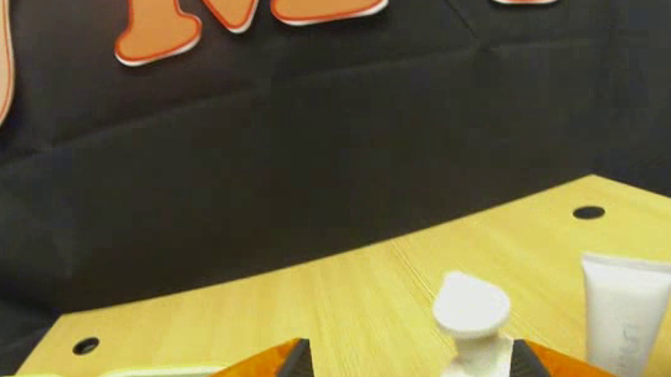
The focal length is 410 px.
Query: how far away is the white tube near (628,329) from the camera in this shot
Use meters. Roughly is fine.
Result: It's about 0.18 m away.
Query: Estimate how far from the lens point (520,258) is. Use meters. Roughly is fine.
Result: I'd say 0.51 m.
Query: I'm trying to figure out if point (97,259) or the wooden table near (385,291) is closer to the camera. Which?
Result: the wooden table near (385,291)
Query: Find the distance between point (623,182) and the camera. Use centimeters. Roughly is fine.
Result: It's roughly 70 cm from the lens.
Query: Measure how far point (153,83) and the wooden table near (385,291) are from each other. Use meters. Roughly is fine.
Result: About 0.47 m.
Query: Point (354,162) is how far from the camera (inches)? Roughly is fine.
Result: Looks like 24 in.
